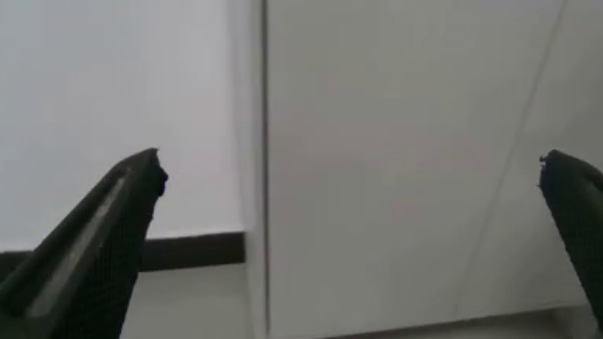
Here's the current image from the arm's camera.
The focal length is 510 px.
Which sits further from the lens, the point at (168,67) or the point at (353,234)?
the point at (168,67)
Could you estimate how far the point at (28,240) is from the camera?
approx. 651mm
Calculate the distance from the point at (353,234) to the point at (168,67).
approx. 277mm
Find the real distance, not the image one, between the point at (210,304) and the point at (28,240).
approx. 247mm
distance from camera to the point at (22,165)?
approx. 592mm
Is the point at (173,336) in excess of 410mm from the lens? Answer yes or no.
yes
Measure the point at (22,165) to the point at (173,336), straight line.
approx. 275mm
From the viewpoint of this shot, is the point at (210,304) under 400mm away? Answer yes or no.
no
